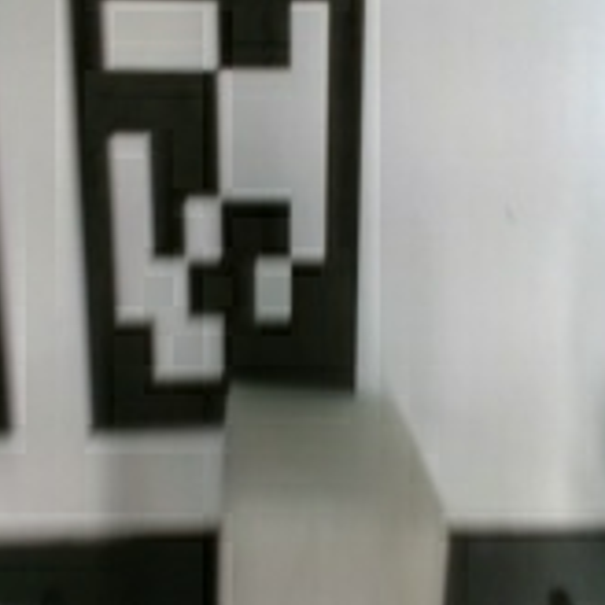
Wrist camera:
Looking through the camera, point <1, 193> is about 10.0cm away.
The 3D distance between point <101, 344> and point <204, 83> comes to 3.3cm.
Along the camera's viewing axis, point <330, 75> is 10.3cm out.
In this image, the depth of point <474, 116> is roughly 10.6cm.
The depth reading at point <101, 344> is 10.5cm.
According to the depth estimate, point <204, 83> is 10.1cm from the camera.
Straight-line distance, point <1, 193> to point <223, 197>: 3.9cm.
